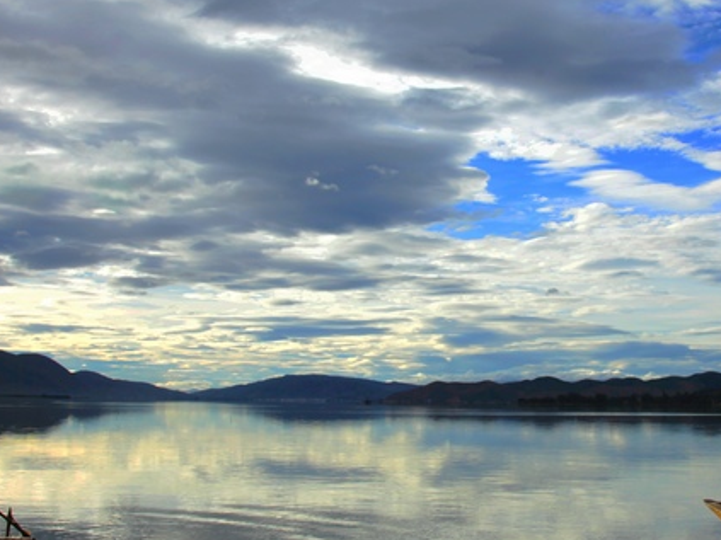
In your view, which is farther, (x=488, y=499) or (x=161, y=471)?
(x=161, y=471)

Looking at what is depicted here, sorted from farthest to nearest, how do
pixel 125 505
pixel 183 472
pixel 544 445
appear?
pixel 544 445, pixel 183 472, pixel 125 505

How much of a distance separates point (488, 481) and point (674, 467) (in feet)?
34.9

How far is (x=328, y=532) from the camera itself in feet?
77.5

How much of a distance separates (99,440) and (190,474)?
25147mm

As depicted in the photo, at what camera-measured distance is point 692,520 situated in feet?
79.8

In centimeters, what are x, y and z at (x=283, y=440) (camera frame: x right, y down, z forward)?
(-504, 1203, 6774)

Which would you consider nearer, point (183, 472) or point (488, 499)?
point (488, 499)

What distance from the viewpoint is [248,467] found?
4290 cm

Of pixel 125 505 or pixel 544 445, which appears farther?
pixel 544 445

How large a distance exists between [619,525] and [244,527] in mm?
9512

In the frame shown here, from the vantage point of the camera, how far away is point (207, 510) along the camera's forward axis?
27.8m

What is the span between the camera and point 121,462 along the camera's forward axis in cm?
4446

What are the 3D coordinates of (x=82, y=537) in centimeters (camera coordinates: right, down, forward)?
(-625, 621, 2308)

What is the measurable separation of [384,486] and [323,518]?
9047 millimetres

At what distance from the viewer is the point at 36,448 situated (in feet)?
174

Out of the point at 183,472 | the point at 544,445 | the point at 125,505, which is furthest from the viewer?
the point at 544,445

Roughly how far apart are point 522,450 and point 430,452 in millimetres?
5737

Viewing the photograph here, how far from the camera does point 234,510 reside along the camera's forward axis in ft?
91.3

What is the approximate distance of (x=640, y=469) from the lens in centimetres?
4099

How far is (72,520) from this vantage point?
84.6ft

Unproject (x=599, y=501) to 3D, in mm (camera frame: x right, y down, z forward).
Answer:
(7488, 7291, 28748)

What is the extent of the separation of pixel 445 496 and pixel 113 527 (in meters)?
11.2
